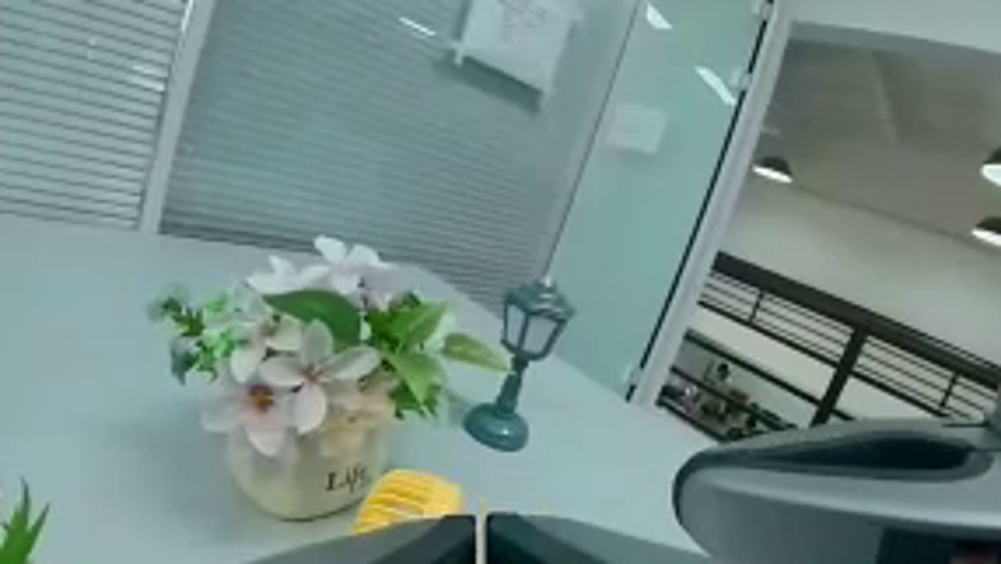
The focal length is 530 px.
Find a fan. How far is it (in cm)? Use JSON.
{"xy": [407, 502], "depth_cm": 21.0}
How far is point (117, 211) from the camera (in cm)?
81.4
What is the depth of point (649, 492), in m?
0.56
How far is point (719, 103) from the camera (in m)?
2.03
